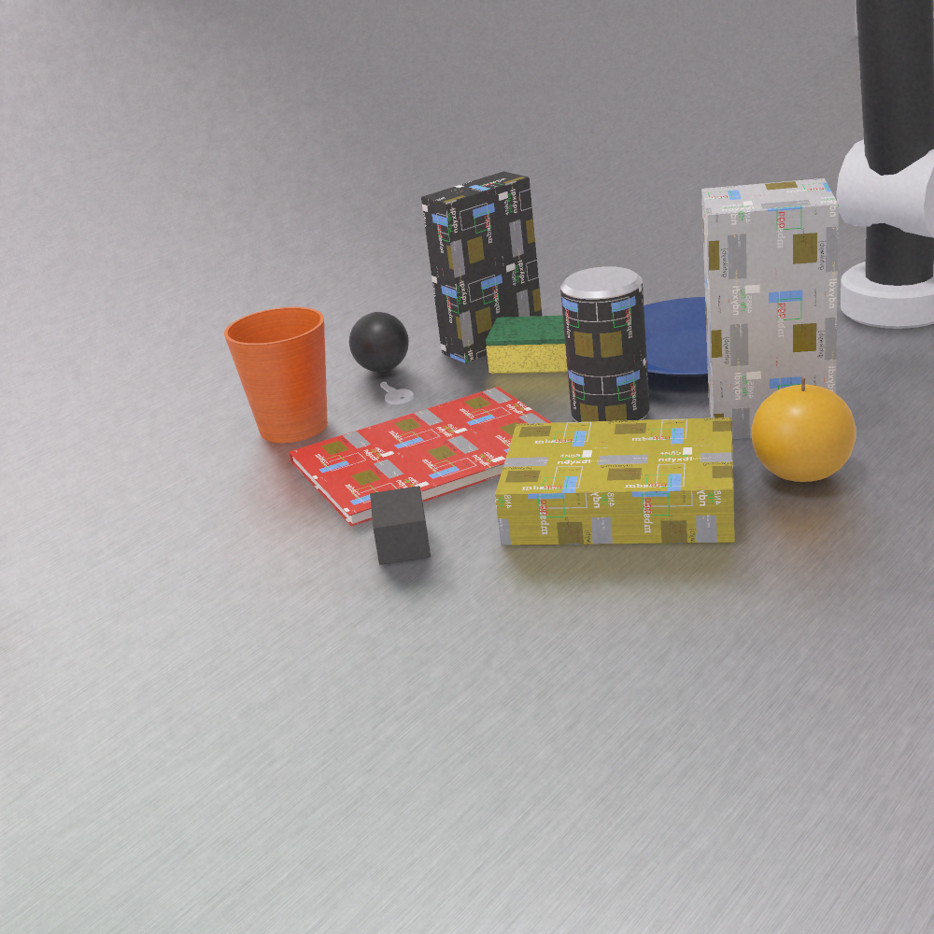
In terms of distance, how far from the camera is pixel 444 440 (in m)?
1.088

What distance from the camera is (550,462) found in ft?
3.144

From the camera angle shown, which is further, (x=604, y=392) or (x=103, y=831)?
(x=604, y=392)

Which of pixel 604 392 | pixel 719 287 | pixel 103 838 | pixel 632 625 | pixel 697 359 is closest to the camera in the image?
pixel 103 838

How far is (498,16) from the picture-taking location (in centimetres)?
313.0

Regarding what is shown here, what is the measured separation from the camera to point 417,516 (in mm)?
934

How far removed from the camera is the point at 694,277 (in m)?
1.391

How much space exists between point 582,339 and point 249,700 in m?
0.413

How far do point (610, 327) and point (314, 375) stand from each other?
25.7 cm

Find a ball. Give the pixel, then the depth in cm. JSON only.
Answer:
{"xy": [378, 342], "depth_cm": 122.4}

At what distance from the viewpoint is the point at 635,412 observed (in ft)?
3.562

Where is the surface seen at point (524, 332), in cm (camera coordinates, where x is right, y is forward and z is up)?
(5.3, 121.6, 12.4)

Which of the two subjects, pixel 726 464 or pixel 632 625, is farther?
pixel 726 464

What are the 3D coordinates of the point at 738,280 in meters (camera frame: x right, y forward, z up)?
(0.204, 0.989, 0.140)

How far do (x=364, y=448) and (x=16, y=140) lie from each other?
5.501 feet

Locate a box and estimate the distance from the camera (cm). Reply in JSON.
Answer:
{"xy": [769, 292], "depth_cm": 99.2}

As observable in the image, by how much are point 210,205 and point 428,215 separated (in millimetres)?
758

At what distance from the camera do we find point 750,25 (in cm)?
264.7

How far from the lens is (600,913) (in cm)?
63.0
